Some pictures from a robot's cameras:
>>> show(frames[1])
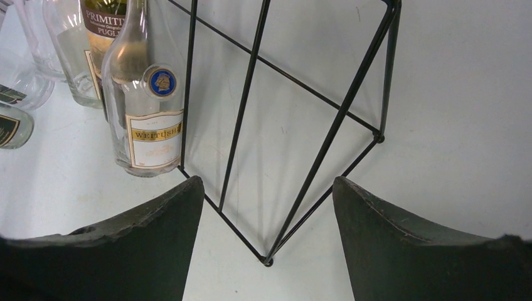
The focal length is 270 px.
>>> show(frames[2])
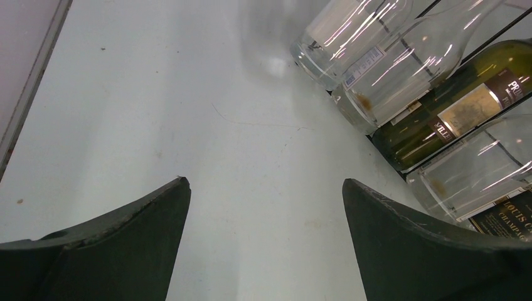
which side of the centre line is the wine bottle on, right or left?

Right.

